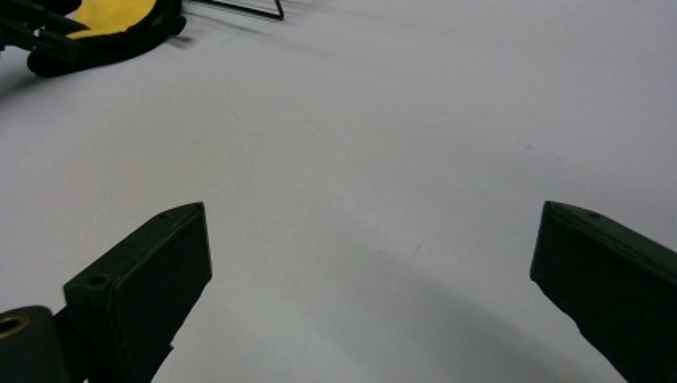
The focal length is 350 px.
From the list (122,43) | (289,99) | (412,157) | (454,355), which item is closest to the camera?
(454,355)

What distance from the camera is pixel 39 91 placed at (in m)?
0.351

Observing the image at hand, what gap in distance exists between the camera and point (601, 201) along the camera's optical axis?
15.0 cm

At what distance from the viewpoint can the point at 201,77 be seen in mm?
297

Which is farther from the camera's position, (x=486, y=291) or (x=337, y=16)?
(x=337, y=16)

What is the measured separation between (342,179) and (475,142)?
0.074 m

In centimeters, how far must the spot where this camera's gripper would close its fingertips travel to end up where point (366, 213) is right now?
6.1

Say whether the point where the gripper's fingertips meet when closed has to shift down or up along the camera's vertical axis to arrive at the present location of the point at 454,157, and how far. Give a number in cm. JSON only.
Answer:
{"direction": "up", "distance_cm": 2.5}

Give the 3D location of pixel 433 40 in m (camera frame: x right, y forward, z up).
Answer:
(0.071, 0.256, 0.111)

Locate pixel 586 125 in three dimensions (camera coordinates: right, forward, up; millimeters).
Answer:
(128, 177, 34)

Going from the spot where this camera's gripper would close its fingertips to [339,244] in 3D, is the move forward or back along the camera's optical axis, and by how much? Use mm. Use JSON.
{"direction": "forward", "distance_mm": 52}

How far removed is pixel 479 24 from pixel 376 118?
0.398ft

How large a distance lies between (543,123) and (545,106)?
0.049ft

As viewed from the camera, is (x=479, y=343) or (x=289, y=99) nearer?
(x=479, y=343)

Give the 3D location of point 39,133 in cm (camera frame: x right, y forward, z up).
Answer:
(-25.8, 29.7, 5.0)

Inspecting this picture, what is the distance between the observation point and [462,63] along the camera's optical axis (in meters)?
0.232

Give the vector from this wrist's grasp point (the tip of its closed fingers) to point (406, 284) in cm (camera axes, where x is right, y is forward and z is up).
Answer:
(2.0, 3.3, -3.3)

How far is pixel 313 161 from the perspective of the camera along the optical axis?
0.664 ft

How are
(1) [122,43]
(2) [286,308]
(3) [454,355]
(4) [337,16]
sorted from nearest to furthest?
(3) [454,355] → (2) [286,308] → (4) [337,16] → (1) [122,43]

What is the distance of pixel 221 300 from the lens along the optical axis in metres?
0.159

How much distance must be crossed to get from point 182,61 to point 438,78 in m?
0.237

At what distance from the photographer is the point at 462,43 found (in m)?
0.245

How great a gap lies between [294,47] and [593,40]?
21.5 centimetres

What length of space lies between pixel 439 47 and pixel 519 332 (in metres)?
0.199

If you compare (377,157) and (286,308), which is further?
(377,157)

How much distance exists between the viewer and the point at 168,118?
266mm

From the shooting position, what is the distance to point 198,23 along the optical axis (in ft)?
1.227
